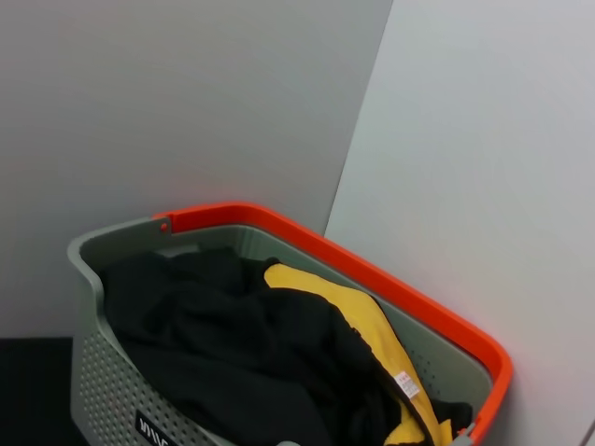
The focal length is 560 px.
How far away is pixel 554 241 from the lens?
0.467m

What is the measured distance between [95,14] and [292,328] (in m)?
0.337

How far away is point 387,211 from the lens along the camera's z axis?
0.631 m

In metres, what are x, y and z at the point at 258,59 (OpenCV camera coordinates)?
(-0.041, -0.171, 0.592)

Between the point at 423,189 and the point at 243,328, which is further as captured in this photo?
the point at 423,189

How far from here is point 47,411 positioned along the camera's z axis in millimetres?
569

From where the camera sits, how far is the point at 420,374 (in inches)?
22.12

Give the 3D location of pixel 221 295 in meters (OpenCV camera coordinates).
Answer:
(-0.065, 0.062, 0.488)

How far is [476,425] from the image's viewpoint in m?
0.415

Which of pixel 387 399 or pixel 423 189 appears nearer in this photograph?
pixel 387 399

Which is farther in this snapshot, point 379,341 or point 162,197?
point 162,197

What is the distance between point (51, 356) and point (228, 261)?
0.236m

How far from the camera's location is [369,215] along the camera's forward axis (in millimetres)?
656

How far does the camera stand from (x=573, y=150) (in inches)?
17.76

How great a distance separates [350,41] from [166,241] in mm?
294

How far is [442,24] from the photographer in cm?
55.7

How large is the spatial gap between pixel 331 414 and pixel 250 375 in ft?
0.253

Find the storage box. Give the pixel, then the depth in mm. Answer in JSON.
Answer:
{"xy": [102, 372], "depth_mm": 488}
